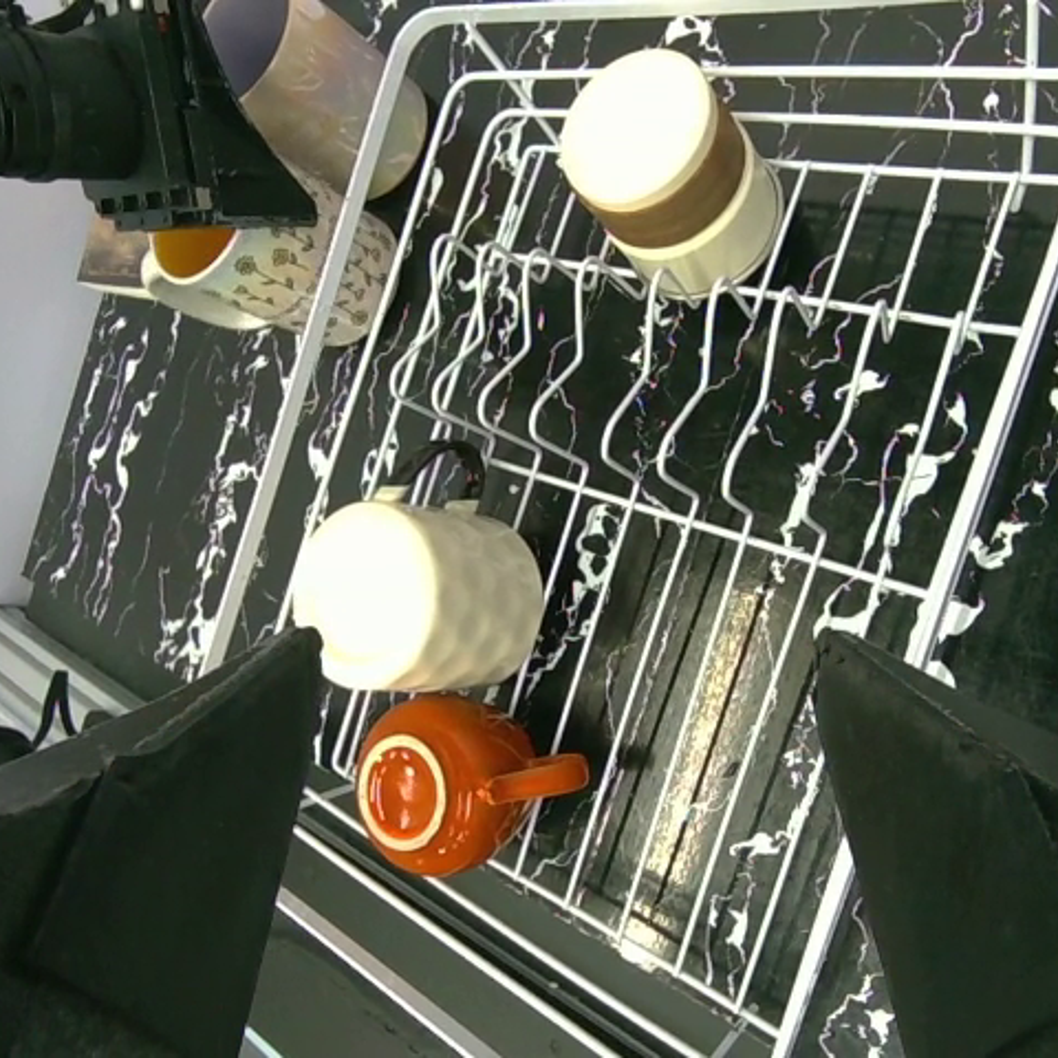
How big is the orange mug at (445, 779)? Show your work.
Real span ≈ 8.1 cm
Opposite edges: (371, 837), (516, 725)
Span in the image = sqrt((516 - 371)^2 + (837 - 725)^2) = 183 px
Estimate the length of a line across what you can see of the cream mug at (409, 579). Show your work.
Real span ≈ 9.4 cm
Opposite edges: (368, 501), (465, 686)
Span in the image = sqrt((465 - 368)^2 + (686 - 501)^2) = 209 px
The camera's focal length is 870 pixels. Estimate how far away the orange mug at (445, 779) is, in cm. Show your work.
Depth = focal length * real span / span in the image = 870 * 8.1 / 183 = 38.5 cm
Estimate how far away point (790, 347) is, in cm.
40.4
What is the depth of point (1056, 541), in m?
0.34
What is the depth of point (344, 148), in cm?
50.7
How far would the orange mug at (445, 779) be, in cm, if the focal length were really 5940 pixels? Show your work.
Depth = focal length * real span / span in the image = 5940 * 8.1 / 183 = 262.9 cm
